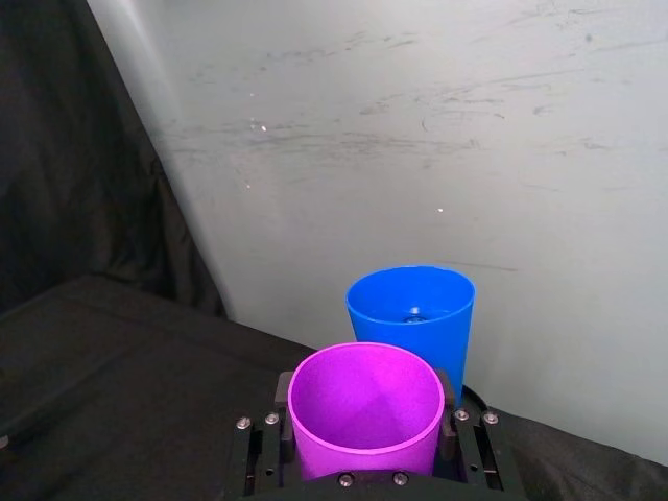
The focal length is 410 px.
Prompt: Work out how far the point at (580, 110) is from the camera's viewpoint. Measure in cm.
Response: Approx. 45.9 centimeters.

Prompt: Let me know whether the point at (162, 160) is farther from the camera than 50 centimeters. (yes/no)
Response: Yes.

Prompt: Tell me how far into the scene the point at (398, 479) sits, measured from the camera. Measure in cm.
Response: Approx. 10.7 centimeters.

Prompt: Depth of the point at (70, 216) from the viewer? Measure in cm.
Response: Approx. 73.5 centimeters.

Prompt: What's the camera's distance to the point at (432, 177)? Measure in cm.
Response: Approx. 60.2 centimeters.

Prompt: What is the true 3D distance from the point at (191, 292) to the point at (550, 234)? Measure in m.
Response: Approx. 0.763 meters.

